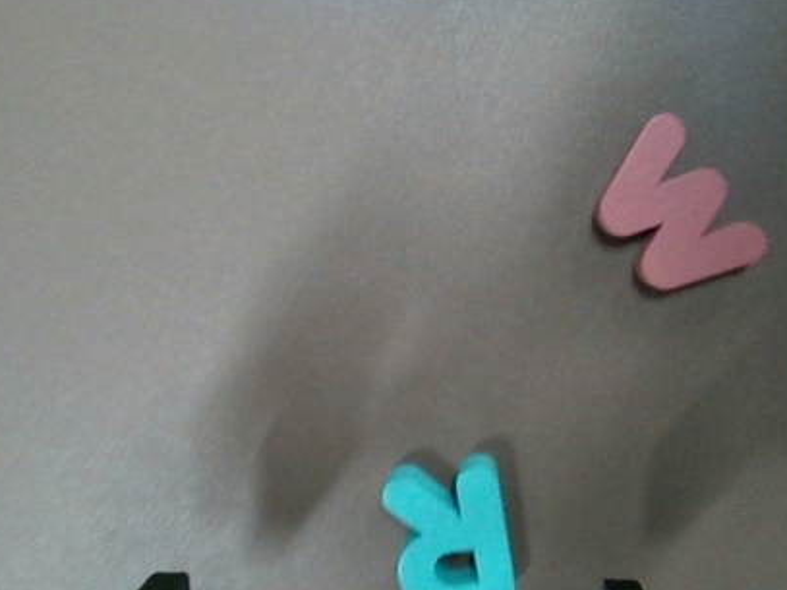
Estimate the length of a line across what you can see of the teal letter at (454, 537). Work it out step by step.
Actual span ≈ 2.2 cm
Endpoints: (407, 545), (505, 529)
Apparent span = √((505 - 407)² + (545 - 529)²) = 99 px
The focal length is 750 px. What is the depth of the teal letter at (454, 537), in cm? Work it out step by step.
Distance = focal length × actual span / apparent span = 750 × 2.2 / 99 = 16.7 cm
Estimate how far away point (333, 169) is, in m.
0.158
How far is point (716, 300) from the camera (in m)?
0.161
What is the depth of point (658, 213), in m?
0.153
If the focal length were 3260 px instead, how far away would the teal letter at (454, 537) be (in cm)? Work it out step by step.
Distance = focal length × actual span / apparent span = 3260 × 2.2 / 99 = 72.4 cm
